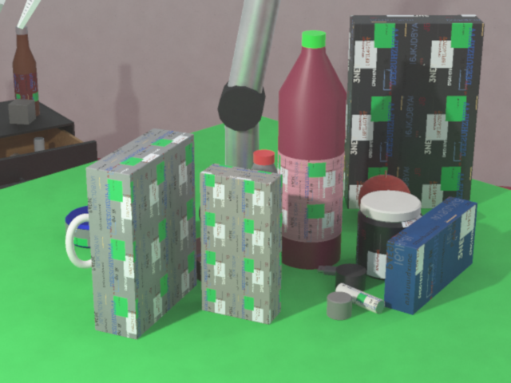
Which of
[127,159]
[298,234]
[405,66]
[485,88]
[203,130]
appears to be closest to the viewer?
[127,159]

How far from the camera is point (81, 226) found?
1474mm

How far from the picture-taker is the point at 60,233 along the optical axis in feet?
5.035

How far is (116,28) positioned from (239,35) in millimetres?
2624

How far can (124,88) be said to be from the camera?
13.710ft

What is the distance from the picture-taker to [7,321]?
4.222 ft

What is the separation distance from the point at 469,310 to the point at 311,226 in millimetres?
232

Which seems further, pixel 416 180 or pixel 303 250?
pixel 416 180

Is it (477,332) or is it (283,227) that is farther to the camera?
(283,227)

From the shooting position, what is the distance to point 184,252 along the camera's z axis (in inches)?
52.34

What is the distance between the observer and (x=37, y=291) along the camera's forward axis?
53.63 inches

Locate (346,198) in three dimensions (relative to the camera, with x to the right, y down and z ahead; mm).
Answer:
(139, 10, 1640)

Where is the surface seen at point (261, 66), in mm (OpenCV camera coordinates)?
(9, -183, 1561)

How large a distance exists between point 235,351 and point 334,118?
0.331 meters

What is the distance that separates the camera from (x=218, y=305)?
130.3 cm

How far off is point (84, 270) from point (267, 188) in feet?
1.088

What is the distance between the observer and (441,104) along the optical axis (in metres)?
1.567

